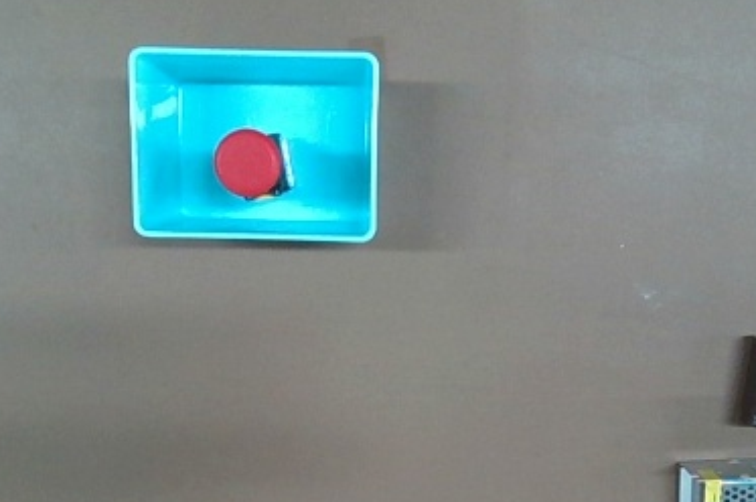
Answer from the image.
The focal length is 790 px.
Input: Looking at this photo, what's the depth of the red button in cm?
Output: 44.7 cm
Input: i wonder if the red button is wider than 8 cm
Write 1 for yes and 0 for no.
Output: 0
